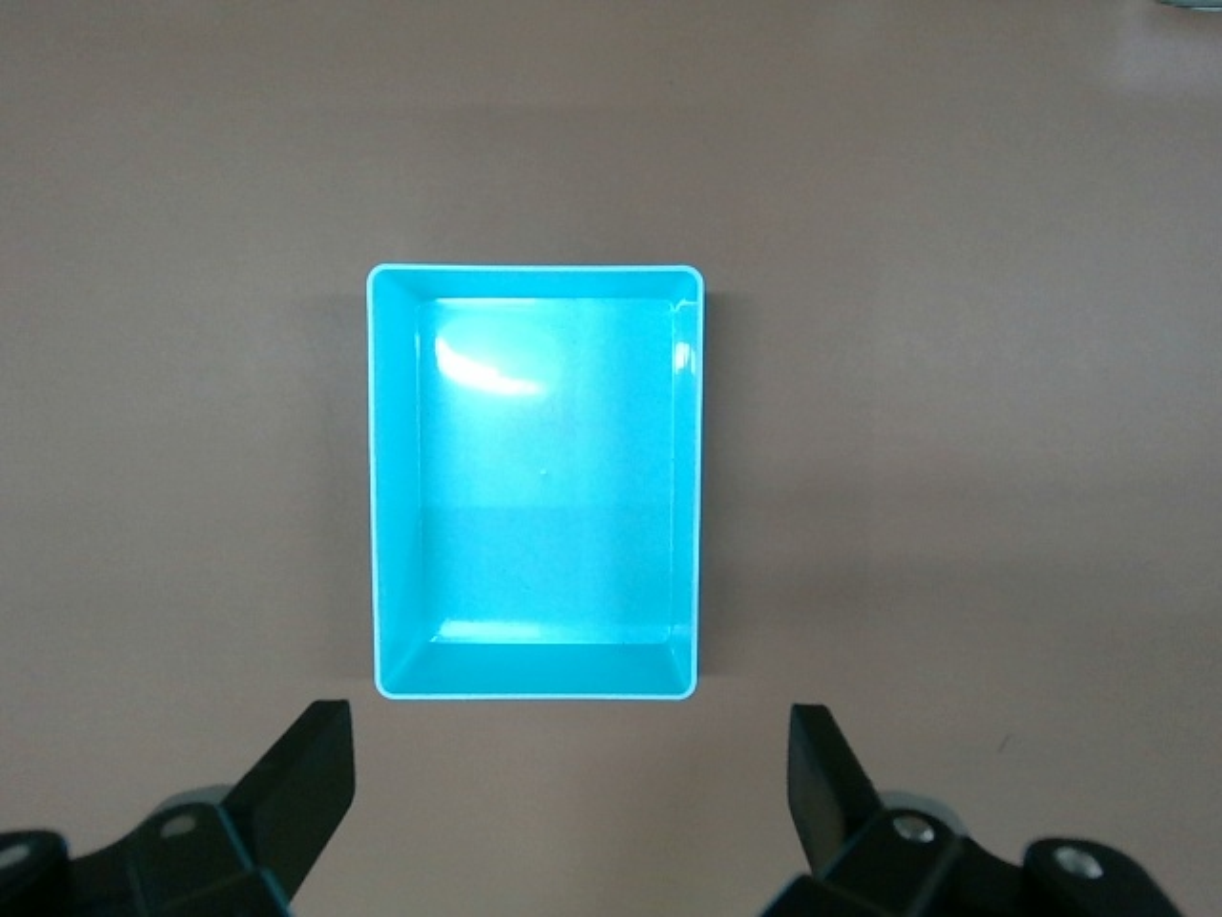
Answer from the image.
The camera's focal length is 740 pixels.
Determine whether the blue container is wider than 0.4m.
No.
